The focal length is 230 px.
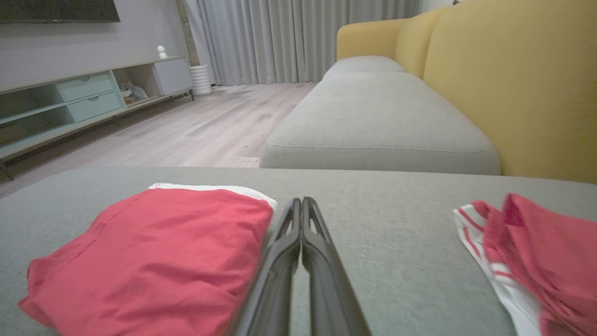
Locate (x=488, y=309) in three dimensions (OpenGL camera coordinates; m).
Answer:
(0.131, -0.085, -0.154)

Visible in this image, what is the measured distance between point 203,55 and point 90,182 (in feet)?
11.964

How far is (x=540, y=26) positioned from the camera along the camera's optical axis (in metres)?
0.414

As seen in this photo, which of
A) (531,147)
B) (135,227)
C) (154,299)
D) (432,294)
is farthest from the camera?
(531,147)

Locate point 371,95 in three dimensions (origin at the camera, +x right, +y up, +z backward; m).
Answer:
(0.247, 0.309, -0.772)

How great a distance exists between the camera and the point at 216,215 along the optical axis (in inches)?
7.77

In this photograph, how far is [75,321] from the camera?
0.436 ft

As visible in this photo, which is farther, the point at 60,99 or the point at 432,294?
the point at 60,99

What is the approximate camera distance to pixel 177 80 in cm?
252.2

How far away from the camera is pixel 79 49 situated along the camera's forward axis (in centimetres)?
186.0

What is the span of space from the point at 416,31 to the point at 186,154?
1.641 m

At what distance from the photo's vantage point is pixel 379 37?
2.283 metres

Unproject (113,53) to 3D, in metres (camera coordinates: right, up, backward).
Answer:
(-1.789, 1.287, -2.134)

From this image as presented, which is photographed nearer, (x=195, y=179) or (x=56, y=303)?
(x=56, y=303)

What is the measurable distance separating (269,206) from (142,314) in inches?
4.63

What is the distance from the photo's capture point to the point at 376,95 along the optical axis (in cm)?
76.8

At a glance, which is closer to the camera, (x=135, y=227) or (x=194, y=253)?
(x=194, y=253)

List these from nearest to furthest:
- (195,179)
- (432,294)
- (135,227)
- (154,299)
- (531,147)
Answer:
1. (154,299)
2. (432,294)
3. (135,227)
4. (195,179)
5. (531,147)

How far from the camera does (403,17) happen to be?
280.8 cm

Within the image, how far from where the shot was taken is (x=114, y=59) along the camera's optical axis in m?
2.153

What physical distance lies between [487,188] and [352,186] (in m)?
0.171

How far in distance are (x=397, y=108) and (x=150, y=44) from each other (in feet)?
9.867

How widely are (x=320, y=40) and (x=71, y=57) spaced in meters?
2.724
